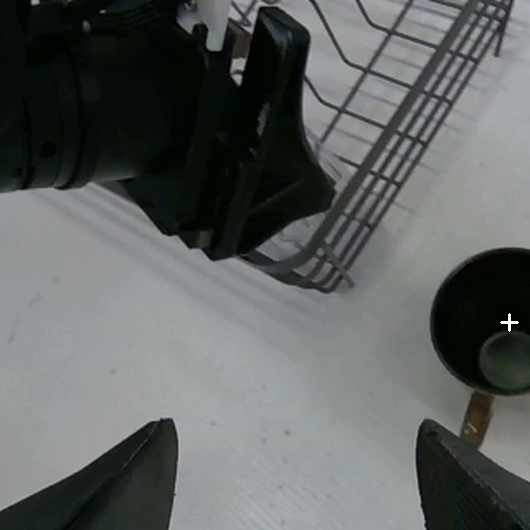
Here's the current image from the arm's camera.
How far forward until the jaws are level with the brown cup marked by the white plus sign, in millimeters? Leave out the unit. 150
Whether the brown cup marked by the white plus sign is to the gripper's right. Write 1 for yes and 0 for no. 1
